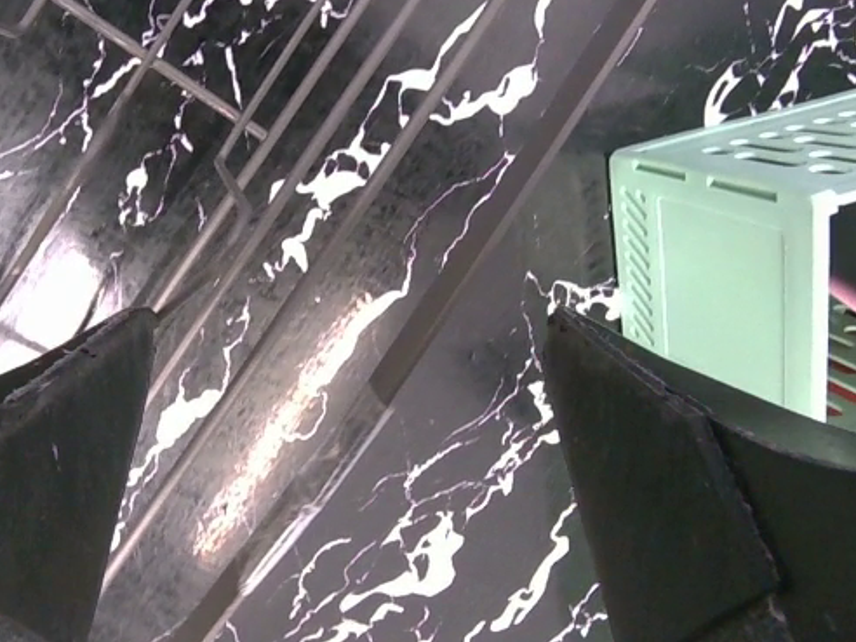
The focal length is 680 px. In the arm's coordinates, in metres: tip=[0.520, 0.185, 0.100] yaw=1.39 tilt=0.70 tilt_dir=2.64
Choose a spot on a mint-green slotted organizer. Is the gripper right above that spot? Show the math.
Mint-green slotted organizer: at (721, 211)
Where the gripper would land: (278, 241)
Gap right in the image ≈ 0.127 m
Gap up in the image ≈ 0.014 m
Image right, in the arm's axes = (cos(yaw), sin(yaw)) = (cos(1.39), sin(1.39)) = (0.180, 0.984)
Image up, in the arm's axes = (-sin(yaw), cos(yaw)) = (-0.984, 0.180)
Move = gap right · image right + gap up · image up = 0.127 · (0.180, 0.984) + 0.014 · (-0.984, 0.180) = (0.009, 0.127) m
New position = tip + move = (0.520, 0.185) + (0.009, 0.127) = (0.529, 0.312) m
Distance to move = √(0.009² + 0.127²) = 0.127 m
Lined up (within 0.02 m)? 0.127 ≥ 0.02, so no
